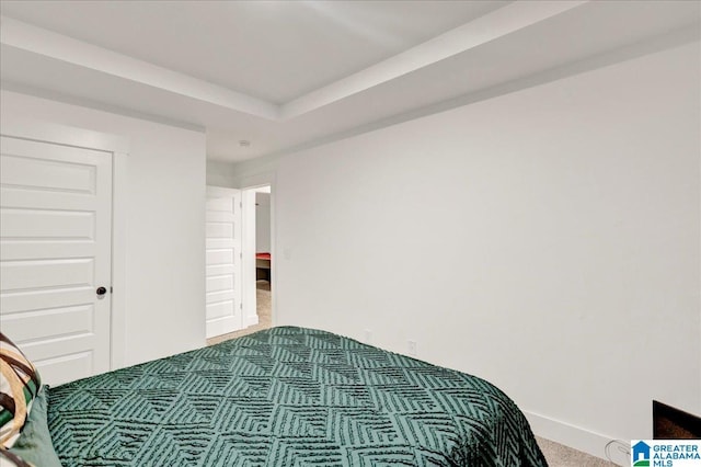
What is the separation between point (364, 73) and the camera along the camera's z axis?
2.74 metres

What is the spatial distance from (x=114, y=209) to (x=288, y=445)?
2.62m

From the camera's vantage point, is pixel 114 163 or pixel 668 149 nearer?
pixel 668 149

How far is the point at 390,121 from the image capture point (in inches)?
132

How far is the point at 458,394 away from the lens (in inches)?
54.0

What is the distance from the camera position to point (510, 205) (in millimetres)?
2559

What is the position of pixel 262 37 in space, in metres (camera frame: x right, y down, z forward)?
(-0.55, -1.22, 2.31)

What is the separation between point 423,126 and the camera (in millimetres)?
3090

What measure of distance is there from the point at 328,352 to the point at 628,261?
5.76 ft

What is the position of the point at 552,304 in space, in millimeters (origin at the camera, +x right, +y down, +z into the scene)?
(1292, 452, 2367)

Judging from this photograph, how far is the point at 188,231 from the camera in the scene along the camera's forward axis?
3.41 m

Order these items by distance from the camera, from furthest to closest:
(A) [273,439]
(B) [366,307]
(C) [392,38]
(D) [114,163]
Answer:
1. (B) [366,307]
2. (D) [114,163]
3. (C) [392,38]
4. (A) [273,439]

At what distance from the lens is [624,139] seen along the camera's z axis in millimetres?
2102

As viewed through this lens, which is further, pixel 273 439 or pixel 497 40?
pixel 497 40

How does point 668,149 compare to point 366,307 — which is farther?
point 366,307

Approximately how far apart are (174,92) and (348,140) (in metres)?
1.61

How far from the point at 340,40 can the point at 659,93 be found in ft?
5.99

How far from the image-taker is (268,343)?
6.56 feet

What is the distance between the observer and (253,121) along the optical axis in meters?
3.40

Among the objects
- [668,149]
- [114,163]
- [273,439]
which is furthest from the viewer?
[114,163]

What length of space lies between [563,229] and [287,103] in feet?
8.08

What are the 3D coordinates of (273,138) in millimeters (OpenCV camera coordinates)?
(-832, -1020, 3988)

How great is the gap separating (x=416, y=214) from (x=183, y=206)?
2089 millimetres
